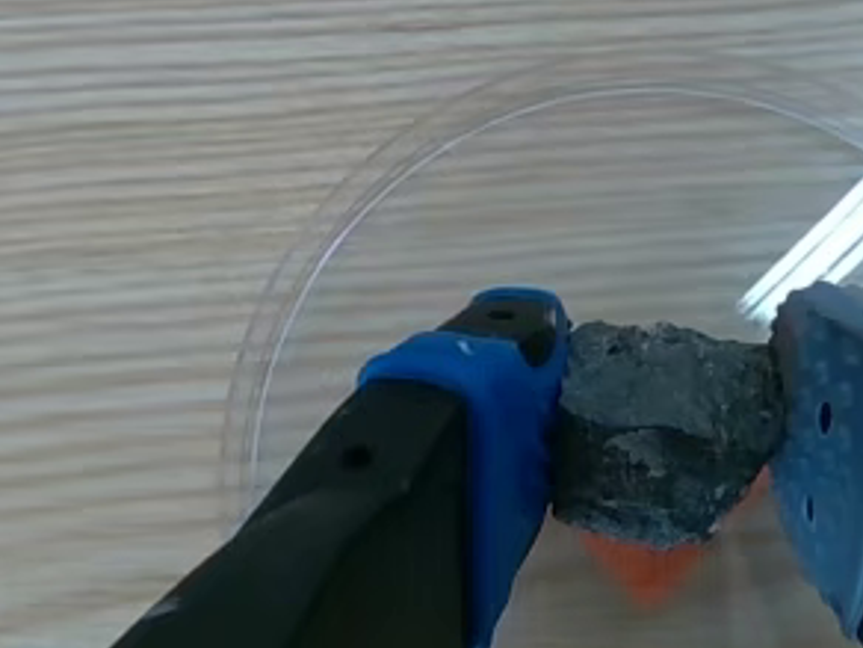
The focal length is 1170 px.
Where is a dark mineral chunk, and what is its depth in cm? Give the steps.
Pixel: (669, 415)
Edges: (556, 414), (768, 455)
Span in pixels = √((768 − 556)² + (455 − 414)²) = 216 px
Real span ≈ 2.5 cm
Depth = focal length × real span / span in pixels = 1170 × 2.5 / 216 = 13.5 cm
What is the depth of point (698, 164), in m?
0.141
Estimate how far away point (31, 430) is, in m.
0.136
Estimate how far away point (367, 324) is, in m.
0.137
